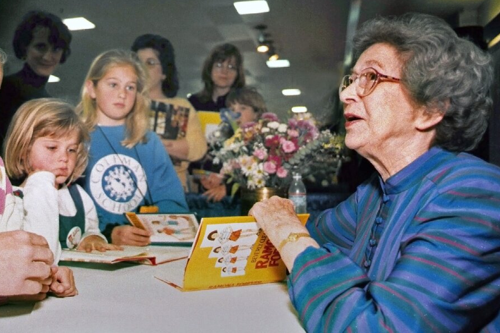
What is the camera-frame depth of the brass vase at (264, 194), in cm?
245.3
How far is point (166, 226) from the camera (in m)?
2.219
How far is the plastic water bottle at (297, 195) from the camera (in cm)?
254.3
